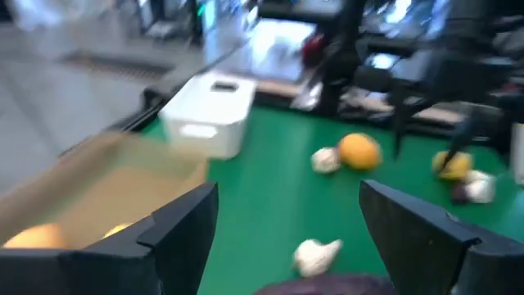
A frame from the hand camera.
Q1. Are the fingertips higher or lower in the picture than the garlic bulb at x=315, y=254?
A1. The fingertips are higher in the picture.

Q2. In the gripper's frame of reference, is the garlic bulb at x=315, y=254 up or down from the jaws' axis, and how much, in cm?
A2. You'd move 15.6 centimeters down.

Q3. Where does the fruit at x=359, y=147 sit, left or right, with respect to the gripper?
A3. Hmm, right.

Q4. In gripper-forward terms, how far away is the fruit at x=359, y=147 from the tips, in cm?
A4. The fruit at x=359, y=147 is 34.3 centimeters ahead.

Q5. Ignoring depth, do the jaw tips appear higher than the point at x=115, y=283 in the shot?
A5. Yes.

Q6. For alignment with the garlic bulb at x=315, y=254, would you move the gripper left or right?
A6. I'd say right.

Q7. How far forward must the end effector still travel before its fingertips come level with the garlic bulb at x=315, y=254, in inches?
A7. Estimated 5.7 inches.

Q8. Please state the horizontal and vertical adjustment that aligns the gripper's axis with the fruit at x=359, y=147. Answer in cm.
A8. Shift 15.5 centimeters right and 9.9 centimeters down.

